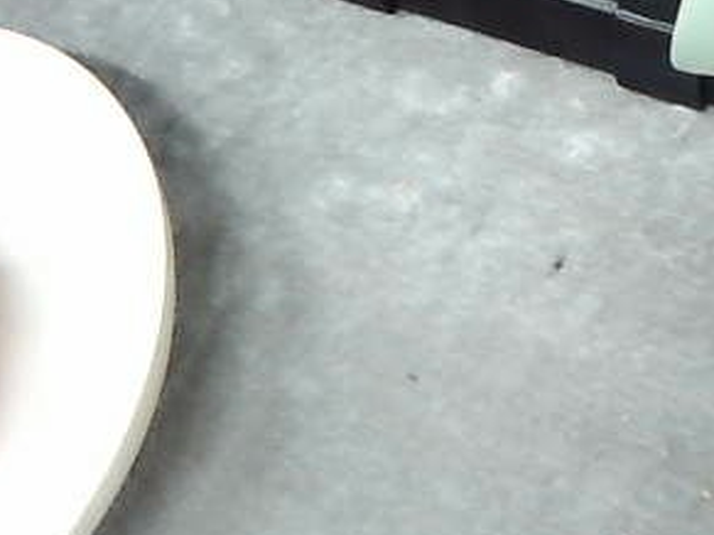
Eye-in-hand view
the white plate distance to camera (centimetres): 32.6
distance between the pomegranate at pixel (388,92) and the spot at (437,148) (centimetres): no pomegranate visible
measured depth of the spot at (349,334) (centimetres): 27.2
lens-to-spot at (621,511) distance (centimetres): 22.5
